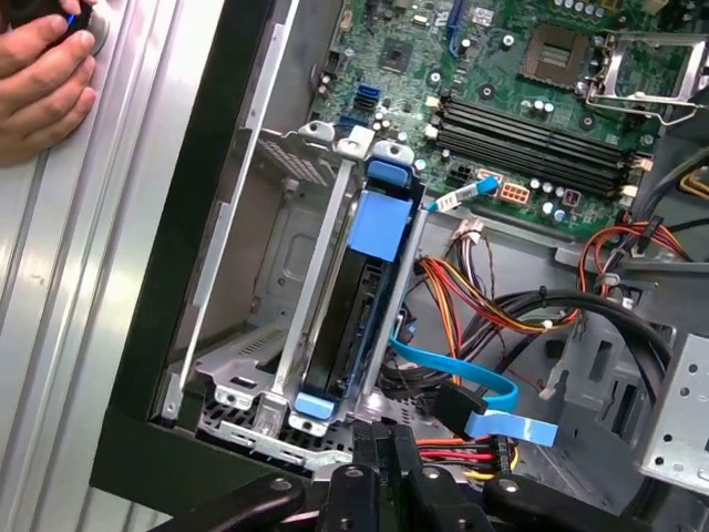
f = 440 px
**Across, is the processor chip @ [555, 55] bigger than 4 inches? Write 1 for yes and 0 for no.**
0

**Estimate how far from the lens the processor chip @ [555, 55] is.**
12.3 inches.

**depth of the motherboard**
12.5 inches.

